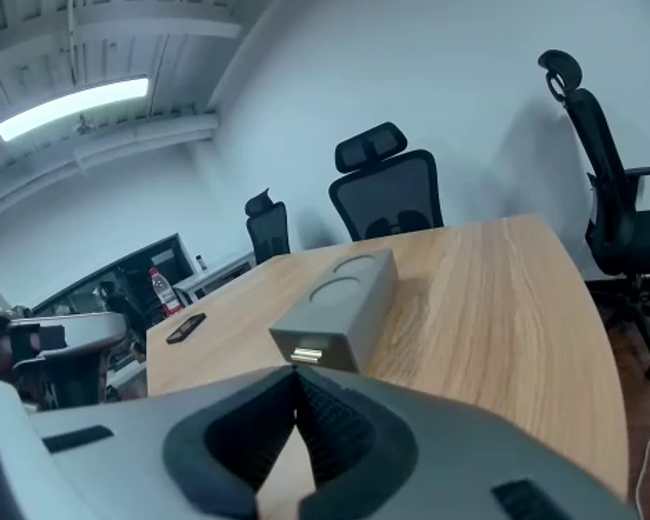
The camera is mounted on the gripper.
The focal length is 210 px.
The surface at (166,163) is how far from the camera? The camera is 7.1 feet from the surface at (166,163).
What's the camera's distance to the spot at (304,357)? Depth: 0.8 feet.
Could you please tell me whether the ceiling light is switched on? Yes, it is on.
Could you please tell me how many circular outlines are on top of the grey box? There are two circular outlines.
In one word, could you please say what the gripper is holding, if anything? Nothing
